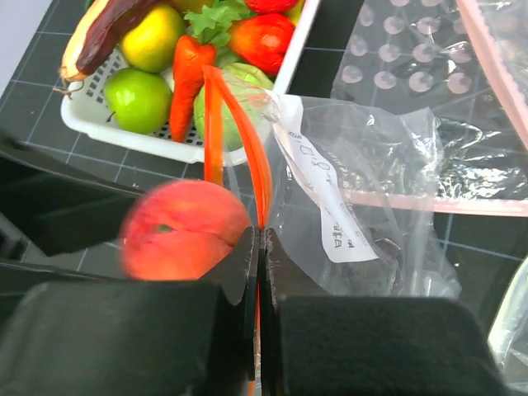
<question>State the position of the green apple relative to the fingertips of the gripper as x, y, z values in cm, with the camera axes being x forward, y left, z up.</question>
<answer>(21.1, 14.0, 12.8)</answer>
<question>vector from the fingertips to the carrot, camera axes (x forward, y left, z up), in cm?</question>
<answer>(19.3, 8.1, 14.0)</answer>
